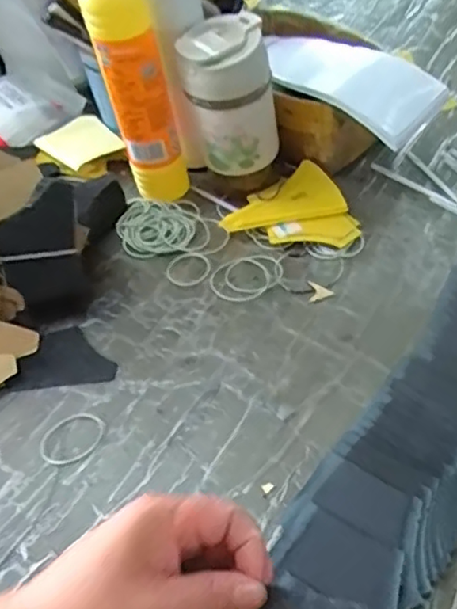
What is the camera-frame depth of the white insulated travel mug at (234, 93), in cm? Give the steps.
Edge pixels: (216, 16), (245, 176)
Actual size across the view ≈ 15.5 cm
Apparent size = sqrt((245 - 216)^2 + (176 - 16)^2) = 163 px
Focal length ≈ 600 px
Depth = focal length * actual size / apparent size = 600 * 15.5 / 163 = 57.1 cm
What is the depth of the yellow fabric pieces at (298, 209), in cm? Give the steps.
Edge pixels: (219, 224), (359, 224)
Actual size across the view ≈ 14.0 cm
Apparent size = 359 - 219 = 140 px
Depth = focal length * actual size / apparent size = 600 * 14.0 / 140 = 60.0 cm
